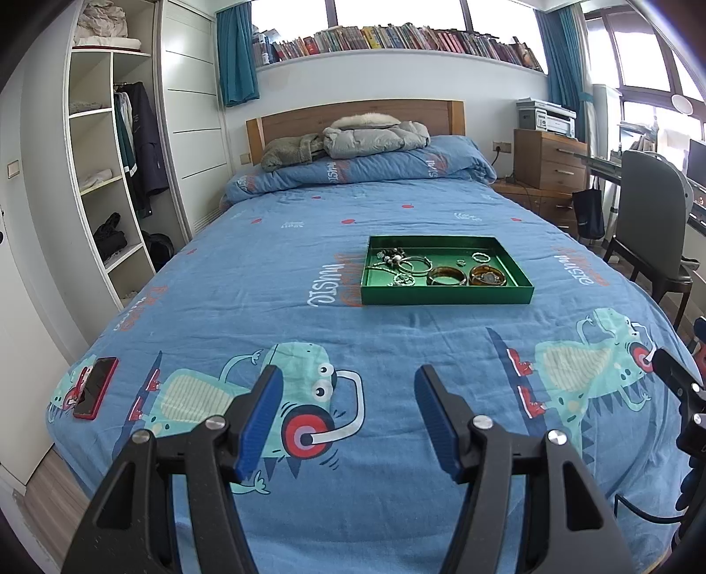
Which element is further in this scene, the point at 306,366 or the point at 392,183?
the point at 392,183

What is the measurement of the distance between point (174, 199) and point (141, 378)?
4.350 feet

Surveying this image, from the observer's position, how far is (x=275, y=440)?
26.8 centimetres

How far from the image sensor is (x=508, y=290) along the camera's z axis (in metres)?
0.389

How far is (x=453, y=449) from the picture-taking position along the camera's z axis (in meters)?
0.067

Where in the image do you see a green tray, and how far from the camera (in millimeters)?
(446, 297), 412 millimeters

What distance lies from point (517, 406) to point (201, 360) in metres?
0.450

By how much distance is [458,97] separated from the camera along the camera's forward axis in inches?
57.25

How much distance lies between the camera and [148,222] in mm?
1309

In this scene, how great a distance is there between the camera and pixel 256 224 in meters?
0.921

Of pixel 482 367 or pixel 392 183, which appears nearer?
pixel 482 367

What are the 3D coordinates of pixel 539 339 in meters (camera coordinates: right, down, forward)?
(0.282, 0.062, 0.328)

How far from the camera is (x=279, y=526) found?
7.43 inches

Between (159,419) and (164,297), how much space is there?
39.0 centimetres

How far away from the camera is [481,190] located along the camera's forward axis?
3.739 ft

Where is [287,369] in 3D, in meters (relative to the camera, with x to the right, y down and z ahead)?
(-0.084, 0.097, 0.351)

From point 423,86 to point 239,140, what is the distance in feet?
4.693

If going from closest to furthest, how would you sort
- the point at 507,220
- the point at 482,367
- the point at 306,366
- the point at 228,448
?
the point at 228,448 → the point at 482,367 → the point at 306,366 → the point at 507,220

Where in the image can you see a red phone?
[95, 389]

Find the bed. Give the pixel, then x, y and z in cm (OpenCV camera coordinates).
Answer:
(309, 230), at (-11.8, -19.8, 77.8)
